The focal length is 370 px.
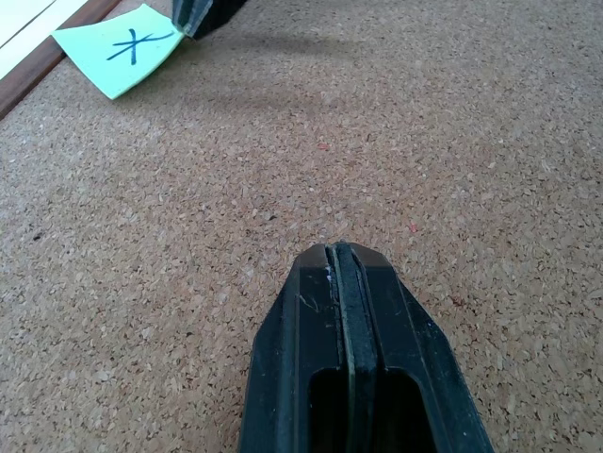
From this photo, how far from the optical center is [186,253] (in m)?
0.12

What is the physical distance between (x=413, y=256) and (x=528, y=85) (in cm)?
9.4

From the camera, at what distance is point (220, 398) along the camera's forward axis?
3.61 inches

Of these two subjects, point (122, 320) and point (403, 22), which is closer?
point (122, 320)

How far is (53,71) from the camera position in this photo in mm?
184

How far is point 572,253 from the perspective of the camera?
0.10 m

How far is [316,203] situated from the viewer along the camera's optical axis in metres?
0.12

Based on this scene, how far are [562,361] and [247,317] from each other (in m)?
0.08

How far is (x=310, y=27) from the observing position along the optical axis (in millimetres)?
184

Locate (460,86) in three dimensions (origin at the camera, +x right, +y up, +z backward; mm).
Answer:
(65, 58, -149)

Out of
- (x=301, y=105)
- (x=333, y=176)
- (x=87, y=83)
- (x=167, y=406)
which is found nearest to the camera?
(x=167, y=406)

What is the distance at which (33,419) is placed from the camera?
0.09 meters

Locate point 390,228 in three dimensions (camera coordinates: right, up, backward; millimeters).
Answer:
(28, 0, -115)

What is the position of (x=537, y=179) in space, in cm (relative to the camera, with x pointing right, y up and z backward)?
(7.8, 1.6, -12.0)

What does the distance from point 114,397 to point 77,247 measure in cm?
5.3

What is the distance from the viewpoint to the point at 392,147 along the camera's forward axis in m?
0.13

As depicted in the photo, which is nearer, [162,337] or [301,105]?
[162,337]

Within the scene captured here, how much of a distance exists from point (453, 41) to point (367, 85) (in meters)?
0.05

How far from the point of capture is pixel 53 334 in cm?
10.5

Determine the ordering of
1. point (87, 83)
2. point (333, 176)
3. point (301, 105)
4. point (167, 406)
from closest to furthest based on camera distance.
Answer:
point (167, 406) → point (333, 176) → point (301, 105) → point (87, 83)

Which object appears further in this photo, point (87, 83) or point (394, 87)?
point (87, 83)

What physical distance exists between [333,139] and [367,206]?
0.110 feet
